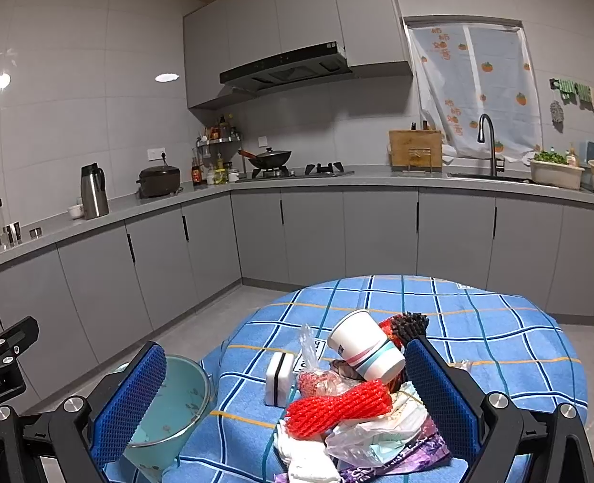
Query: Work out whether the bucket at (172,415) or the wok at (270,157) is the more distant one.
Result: Comparing the wok at (270,157) and the bucket at (172,415), the more distant object is the wok.
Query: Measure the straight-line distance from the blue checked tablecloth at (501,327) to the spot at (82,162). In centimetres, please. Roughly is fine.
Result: In the real scene, the blue checked tablecloth at (501,327) and the spot at (82,162) are separated by 219 centimetres, point to point.
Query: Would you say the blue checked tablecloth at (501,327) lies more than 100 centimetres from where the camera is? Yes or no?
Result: no
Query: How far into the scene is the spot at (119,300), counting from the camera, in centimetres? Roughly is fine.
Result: Along the camera's viewing axis, the spot at (119,300) is 130 centimetres out.
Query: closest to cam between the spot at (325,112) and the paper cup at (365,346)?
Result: In the comparison between the spot at (325,112) and the paper cup at (365,346), the closer to the camera is the paper cup at (365,346).
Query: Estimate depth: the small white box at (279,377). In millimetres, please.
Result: From the viewpoint of this photo, the small white box at (279,377) is 329 millimetres away.
